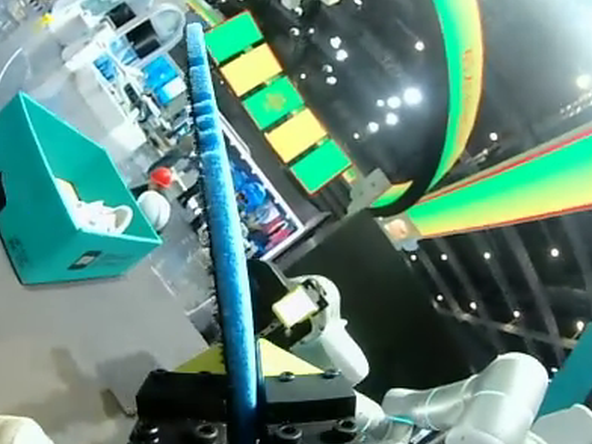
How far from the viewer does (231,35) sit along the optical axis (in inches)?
246.34

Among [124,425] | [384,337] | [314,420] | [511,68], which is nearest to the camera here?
[314,420]

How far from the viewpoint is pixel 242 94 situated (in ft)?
22.003

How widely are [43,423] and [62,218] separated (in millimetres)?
271

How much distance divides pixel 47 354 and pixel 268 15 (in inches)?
302.41

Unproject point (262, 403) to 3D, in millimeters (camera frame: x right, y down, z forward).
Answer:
(-8, 49, 75)

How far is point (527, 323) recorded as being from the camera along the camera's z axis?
502.9 cm

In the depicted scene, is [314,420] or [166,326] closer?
[314,420]

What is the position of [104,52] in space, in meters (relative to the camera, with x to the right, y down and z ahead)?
(-3.489, -3.249, 4.597)

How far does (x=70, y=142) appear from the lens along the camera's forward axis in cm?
57.0

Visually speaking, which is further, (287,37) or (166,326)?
(287,37)

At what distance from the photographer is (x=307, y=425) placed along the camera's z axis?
7.0 centimetres

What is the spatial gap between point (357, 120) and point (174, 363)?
657.6cm

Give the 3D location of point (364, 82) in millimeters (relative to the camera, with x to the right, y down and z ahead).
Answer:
(1384, -2698, 5714)

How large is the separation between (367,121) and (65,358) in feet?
21.700

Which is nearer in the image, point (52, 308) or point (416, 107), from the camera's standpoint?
point (52, 308)

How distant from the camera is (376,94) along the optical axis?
5.648 meters

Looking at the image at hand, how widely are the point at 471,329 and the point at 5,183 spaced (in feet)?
26.289

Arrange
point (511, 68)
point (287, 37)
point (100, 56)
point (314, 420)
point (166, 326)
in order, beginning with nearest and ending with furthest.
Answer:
point (314, 420) < point (166, 326) < point (511, 68) < point (100, 56) < point (287, 37)

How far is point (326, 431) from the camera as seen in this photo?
68 mm

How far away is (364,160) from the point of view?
7.068 meters

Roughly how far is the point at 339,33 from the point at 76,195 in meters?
6.001

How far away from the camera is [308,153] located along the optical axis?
22.994 feet
